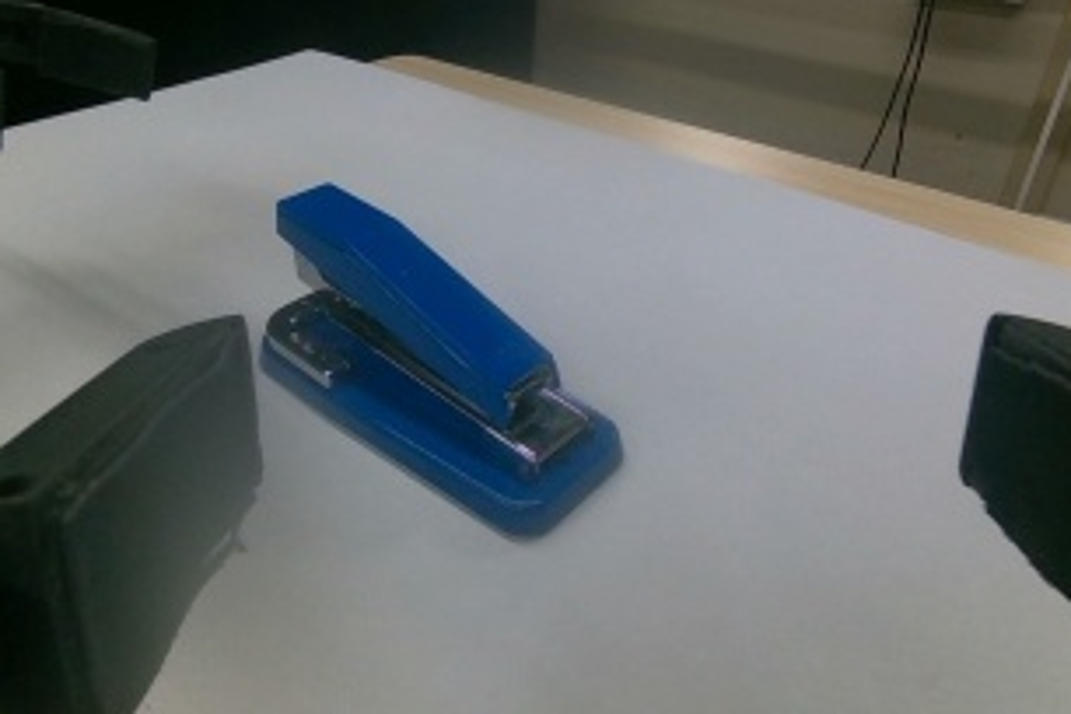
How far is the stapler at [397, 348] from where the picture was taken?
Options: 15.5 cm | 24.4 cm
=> 24.4 cm
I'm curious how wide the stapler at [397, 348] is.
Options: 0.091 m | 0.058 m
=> 0.058 m
